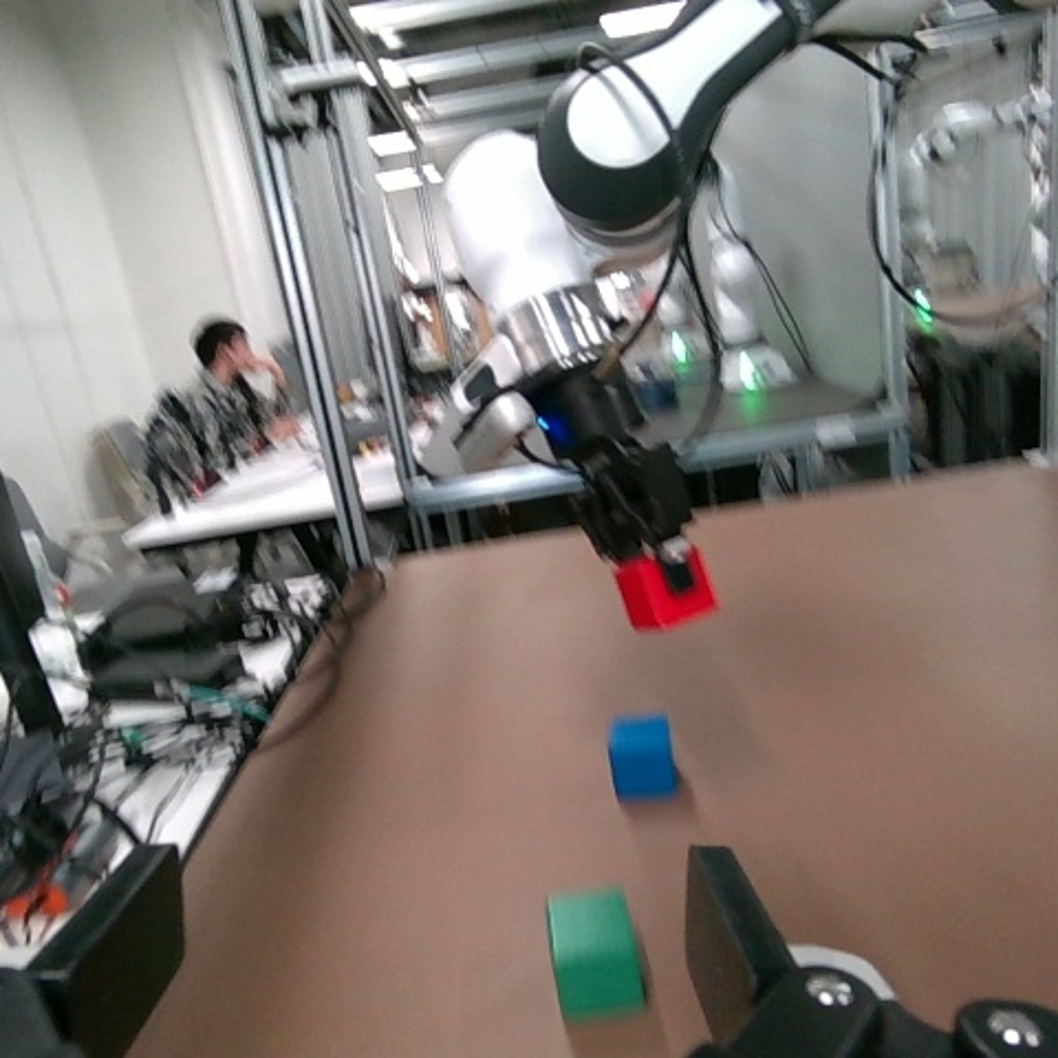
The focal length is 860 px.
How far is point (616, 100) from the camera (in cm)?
53.5
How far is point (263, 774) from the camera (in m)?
0.829
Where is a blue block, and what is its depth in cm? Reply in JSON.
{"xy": [640, 743], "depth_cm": 66.9}
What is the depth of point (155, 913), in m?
0.138
